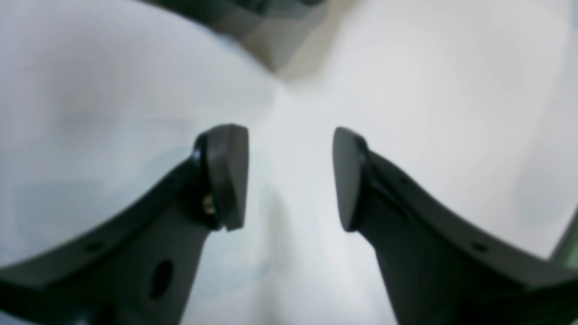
- the spot at pixel [297, 150] to the t-shirt near [253, 18] dist: 3 inches
- distance camera to the t-shirt near [253, 18]: 6 inches
- Distance (the spot at pixel [300, 113], the spot at pixel [453, 176]): 5 inches
- the spot at pixel [300, 113] camera depth: 6 inches
- Distance (the spot at pixel [537, 248], the spot at pixel [307, 202]): 8 inches
- the spot at pixel [453, 176] camera distance: 7 inches
- the spot at pixel [297, 150] depth (from camera): 6 inches
- the spot at pixel [76, 80] ↔ the spot at pixel [473, 190] distance: 11 inches
